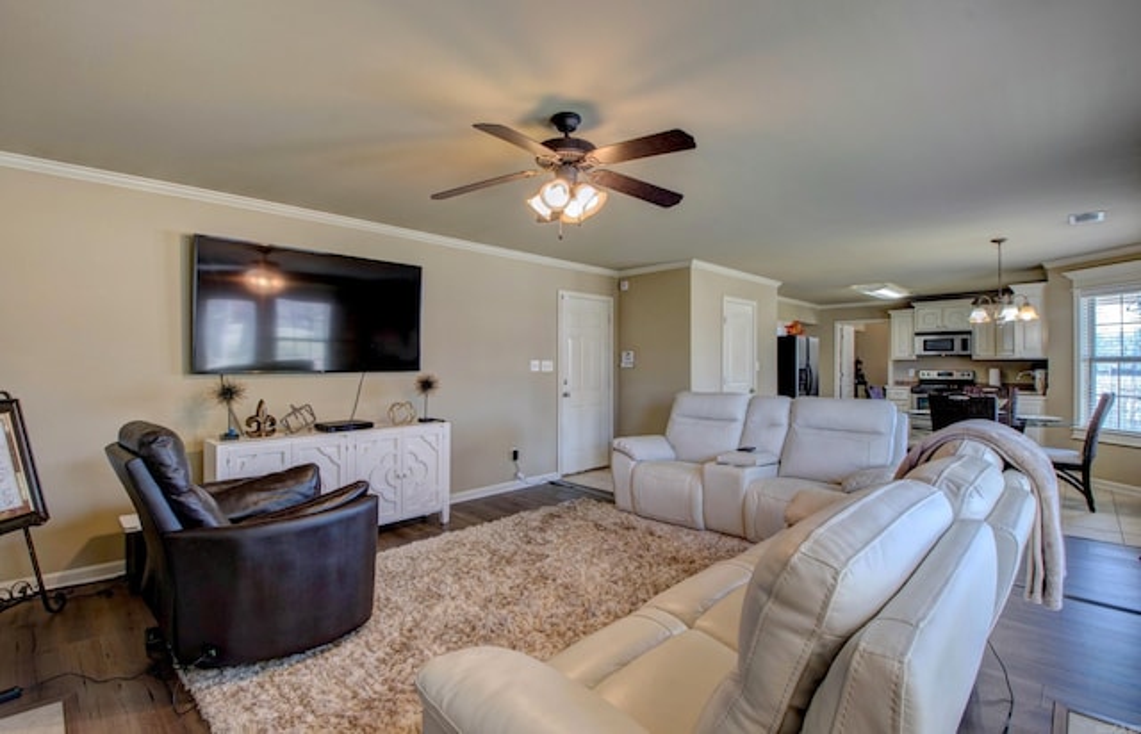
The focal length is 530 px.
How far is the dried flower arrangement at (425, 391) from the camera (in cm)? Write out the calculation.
Opposite edges: (427, 374), (425, 421)
Physical size: about 39.2 cm
Size in pixels = sqrt((427 - 425)^2 + (421 - 374)^2) = 47 px
Distance = focal length * physical size / size in pixels = 530 * 39.2 / 47 = 442.0 cm
